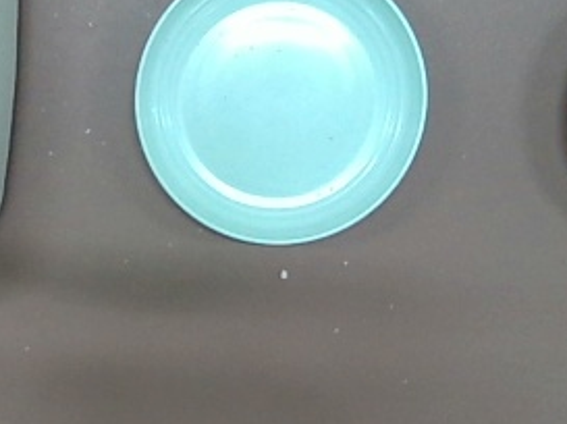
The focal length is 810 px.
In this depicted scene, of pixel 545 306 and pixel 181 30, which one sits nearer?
pixel 181 30

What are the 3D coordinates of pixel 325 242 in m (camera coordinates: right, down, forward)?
(0.028, 0.022, 0.600)

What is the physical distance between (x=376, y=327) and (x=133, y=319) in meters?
0.181

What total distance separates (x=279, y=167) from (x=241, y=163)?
0.027 m

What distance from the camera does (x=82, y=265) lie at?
0.586 meters

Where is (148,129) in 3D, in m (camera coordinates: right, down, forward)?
(-0.094, -0.057, 0.555)

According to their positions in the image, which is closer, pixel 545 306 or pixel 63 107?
pixel 63 107

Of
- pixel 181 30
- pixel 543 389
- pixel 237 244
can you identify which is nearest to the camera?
pixel 181 30

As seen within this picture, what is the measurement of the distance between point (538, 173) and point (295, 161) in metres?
0.173

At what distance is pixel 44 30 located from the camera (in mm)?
556

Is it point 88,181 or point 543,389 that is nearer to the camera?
point 88,181

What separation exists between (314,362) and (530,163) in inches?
8.30

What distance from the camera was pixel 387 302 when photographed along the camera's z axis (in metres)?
0.611

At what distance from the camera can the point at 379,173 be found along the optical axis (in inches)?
22.77

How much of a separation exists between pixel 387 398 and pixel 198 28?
30.7 cm

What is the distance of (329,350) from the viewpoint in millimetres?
613

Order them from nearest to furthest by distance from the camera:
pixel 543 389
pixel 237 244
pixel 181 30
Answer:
pixel 181 30 < pixel 237 244 < pixel 543 389

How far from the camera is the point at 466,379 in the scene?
62.6 centimetres

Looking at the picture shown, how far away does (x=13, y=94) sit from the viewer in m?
0.542

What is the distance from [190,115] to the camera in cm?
56.8

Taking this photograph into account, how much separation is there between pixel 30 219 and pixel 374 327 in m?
0.268

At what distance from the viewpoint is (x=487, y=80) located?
0.591 metres

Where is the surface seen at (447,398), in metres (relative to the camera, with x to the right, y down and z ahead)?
(0.121, 0.140, 0.628)
